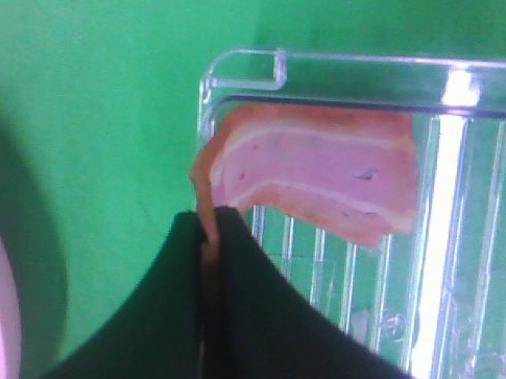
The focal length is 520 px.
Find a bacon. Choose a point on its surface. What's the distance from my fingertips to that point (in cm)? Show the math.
Where the fingertips would meet: pixel (197, 248), depth ≈ 12.0 cm
Bacon: pixel (313, 178), depth ≈ 17.3 cm
Forward = object depth − fingertip depth = 17.3 − 12.0 = 5.3 cm
Right of the fingertips ≈ 3.8 cm
Down from the fingertips ≈ -1.0 cm
Straight-line distance = √(forward² + right² + down²) = √(5.3² + 3.8² + (-1.0)²) = 6.6 cm
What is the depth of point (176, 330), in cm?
7.3
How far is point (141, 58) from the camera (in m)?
0.186
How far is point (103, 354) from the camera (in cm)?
6.7
